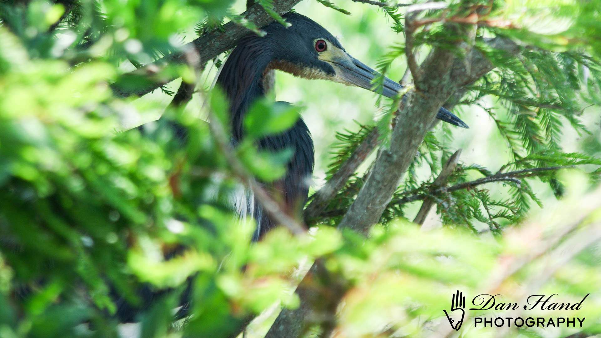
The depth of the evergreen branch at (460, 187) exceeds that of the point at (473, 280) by 18.6 centimetres.
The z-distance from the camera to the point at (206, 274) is 28.4 centimetres.
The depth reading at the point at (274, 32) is 57.5 centimetres.
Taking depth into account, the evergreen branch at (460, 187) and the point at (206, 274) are 24.7 centimetres apart.
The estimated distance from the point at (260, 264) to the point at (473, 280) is 8.6 centimetres.
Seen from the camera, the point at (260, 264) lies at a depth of 29.2 centimetres.
